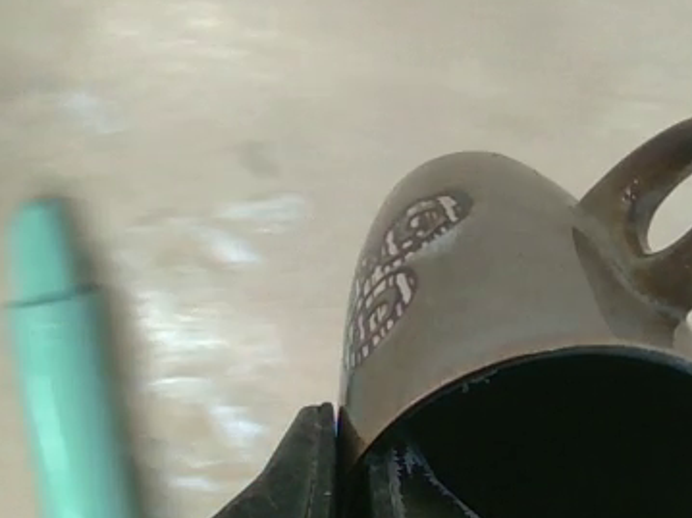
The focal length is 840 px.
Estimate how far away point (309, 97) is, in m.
0.286
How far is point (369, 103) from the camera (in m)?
0.283
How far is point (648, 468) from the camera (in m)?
0.135
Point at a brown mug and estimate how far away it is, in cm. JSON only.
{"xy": [594, 463], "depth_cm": 14.2}
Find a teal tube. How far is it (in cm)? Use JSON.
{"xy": [54, 312], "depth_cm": 30.1}
